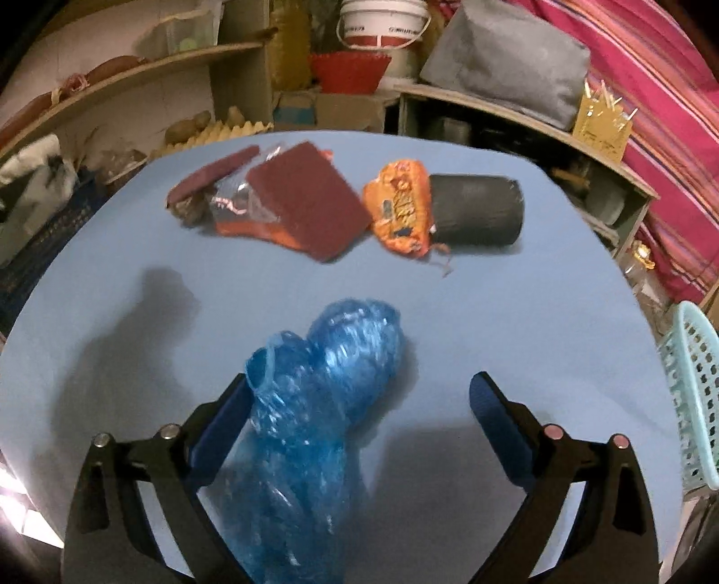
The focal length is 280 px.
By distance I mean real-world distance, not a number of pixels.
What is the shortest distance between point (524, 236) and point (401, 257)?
0.134 meters

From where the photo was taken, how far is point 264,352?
102 mm

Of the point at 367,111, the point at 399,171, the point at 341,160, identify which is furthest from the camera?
the point at 367,111

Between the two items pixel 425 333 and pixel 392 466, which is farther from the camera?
pixel 425 333

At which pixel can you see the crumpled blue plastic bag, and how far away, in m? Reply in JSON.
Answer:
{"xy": [324, 395], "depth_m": 0.097}

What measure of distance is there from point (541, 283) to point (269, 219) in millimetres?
214

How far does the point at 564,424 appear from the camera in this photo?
4.47 inches

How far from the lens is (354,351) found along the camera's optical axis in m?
0.107

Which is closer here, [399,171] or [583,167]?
[399,171]

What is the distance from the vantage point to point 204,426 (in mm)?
68

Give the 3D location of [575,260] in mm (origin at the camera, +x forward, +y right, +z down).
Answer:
(210, 211, -34)

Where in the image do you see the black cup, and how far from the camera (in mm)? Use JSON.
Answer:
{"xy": [476, 216], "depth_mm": 183}

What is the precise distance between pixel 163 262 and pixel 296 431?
0.645 feet

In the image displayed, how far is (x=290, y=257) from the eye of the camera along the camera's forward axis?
0.648ft

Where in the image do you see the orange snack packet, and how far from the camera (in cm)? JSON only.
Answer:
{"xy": [399, 207], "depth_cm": 23.2}

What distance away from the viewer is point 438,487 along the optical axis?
0.329ft

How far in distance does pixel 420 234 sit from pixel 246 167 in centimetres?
14.3

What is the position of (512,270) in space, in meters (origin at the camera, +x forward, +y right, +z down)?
(0.195, 0.119, -0.020)

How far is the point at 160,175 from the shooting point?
1.082ft

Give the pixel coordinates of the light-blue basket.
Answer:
(691,404)

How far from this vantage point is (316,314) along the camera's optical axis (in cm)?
16.4
